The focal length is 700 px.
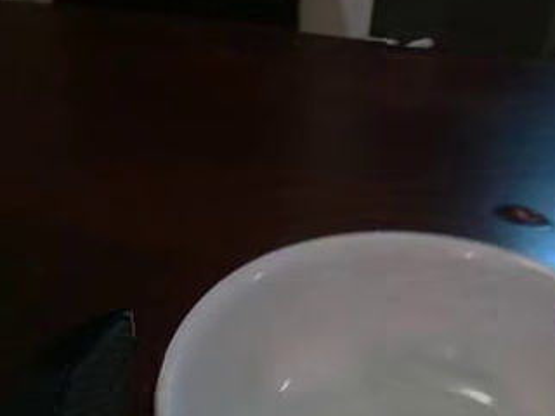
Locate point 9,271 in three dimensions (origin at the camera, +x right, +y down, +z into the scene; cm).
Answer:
(-11.1, 2.7, 29.6)

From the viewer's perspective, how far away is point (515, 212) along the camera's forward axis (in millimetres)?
364

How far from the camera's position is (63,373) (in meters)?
0.08

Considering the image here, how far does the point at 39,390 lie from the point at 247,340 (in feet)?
0.45

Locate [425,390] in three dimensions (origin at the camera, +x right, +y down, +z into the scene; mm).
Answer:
(48, 59, 229)

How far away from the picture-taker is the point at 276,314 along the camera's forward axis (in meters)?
0.23

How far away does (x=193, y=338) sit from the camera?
19.8cm

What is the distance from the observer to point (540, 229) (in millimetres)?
348

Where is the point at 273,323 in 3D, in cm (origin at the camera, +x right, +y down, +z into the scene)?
(-0.1, 3.7, 22.4)

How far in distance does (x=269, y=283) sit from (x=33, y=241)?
0.452ft

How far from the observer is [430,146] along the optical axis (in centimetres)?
42.9

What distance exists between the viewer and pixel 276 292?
0.23 metres

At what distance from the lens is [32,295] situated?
28.2 cm

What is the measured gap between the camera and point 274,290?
0.23 meters
